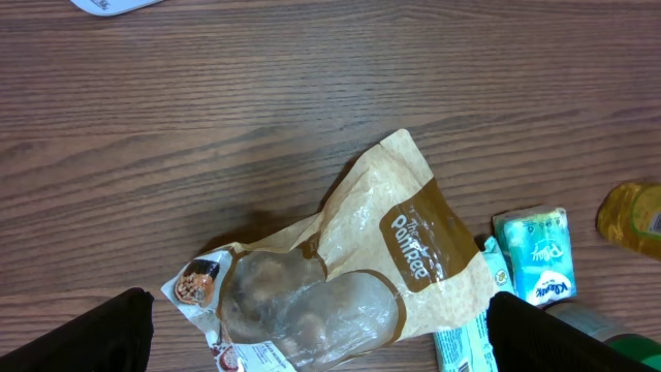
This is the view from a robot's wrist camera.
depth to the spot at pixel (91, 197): 0.261 metres
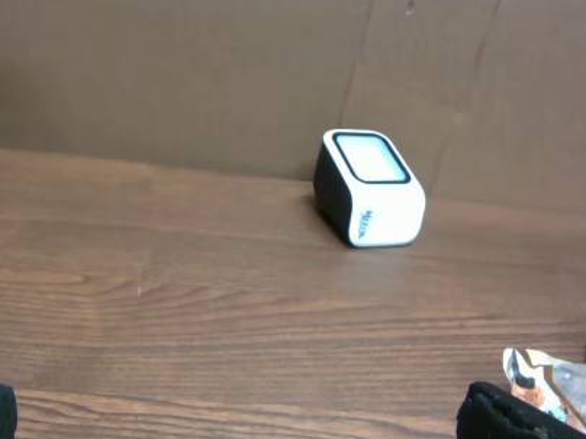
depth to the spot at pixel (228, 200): 0.549 metres
